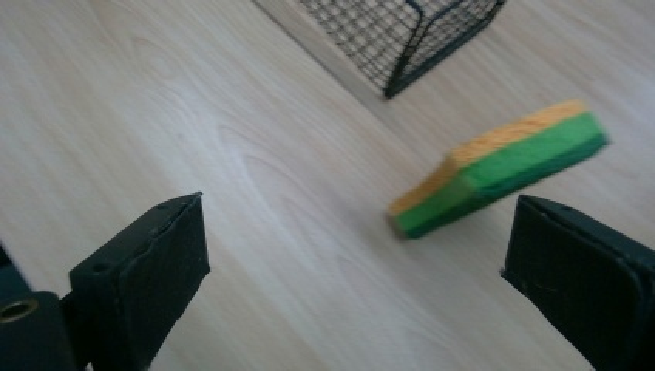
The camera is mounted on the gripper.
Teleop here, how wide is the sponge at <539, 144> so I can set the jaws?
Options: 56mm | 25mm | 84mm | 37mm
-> 25mm
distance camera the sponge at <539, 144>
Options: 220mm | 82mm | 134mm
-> 134mm
